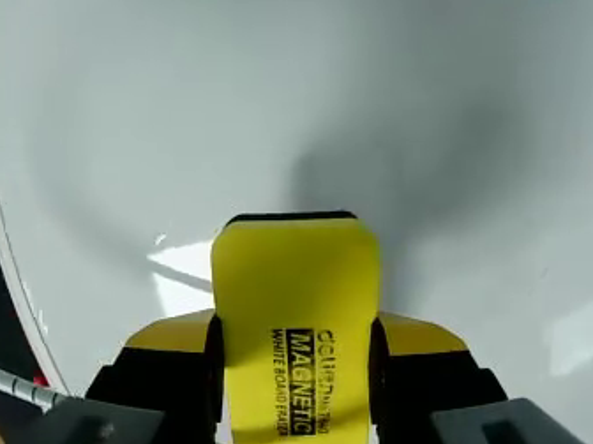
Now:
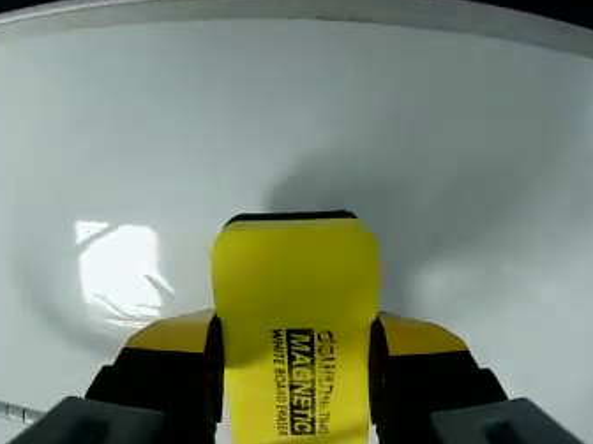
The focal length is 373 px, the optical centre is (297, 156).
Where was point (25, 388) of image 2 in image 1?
[350, 141]
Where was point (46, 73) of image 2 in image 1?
out of view
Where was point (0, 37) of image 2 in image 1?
out of view
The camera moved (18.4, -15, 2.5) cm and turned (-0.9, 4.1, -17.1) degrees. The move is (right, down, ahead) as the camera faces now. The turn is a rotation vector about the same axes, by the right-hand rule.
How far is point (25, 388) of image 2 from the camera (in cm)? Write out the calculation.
Match in image 1: (350, 141)
Lens distortion: too large to triangulate
Estimated depth ≈ 15.1 cm
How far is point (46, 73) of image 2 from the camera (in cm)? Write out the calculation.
Match in image 1: out of view, so can't triangulate
Estimated depth ≈ 15.0 cm
